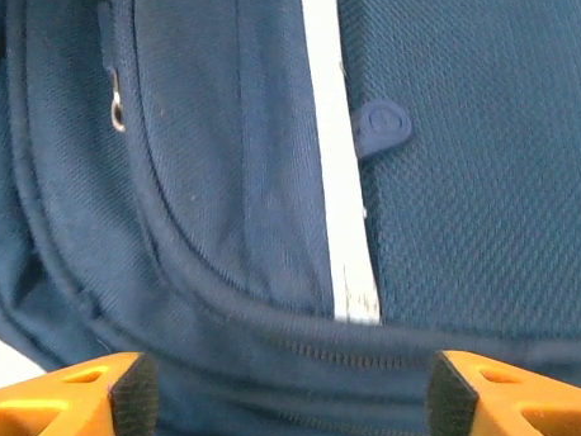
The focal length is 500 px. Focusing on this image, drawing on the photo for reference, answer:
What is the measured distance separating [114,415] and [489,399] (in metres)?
0.056

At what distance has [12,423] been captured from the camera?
0.241 ft

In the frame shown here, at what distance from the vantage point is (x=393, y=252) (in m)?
0.119

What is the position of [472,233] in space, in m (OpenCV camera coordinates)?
(0.044, 0.004, 0.121)

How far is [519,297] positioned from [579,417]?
48mm

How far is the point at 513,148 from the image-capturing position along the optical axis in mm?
128

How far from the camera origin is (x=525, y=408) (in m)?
0.071

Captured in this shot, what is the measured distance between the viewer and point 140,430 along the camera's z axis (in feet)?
0.288

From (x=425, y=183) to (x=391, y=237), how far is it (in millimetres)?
17

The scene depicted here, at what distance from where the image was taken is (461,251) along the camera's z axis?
0.120 meters

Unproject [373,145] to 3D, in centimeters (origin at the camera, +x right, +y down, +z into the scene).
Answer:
(2.1, -1.9, 12.5)

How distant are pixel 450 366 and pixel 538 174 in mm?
67

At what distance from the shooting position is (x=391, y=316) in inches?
4.51

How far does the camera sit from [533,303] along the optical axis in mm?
116

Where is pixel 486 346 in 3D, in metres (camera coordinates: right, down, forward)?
(0.045, 0.029, 0.113)

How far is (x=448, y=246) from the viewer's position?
120mm

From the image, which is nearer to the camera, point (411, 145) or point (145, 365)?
point (145, 365)

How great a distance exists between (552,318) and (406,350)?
35 mm

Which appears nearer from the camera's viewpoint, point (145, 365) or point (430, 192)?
point (145, 365)
